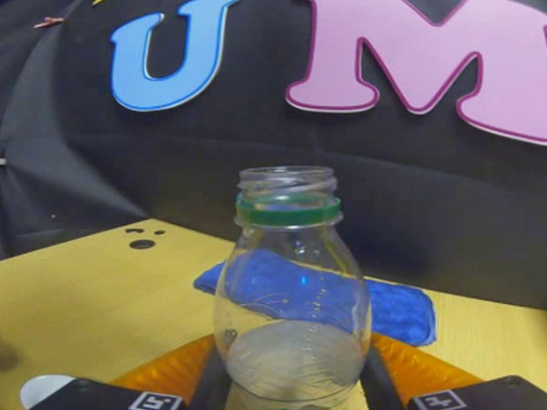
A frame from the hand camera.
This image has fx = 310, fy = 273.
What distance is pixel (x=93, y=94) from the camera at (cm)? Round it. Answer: 47
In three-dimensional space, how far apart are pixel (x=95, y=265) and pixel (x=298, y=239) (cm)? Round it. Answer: 52
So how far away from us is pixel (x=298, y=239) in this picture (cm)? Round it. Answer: 9
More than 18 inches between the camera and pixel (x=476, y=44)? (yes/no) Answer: no
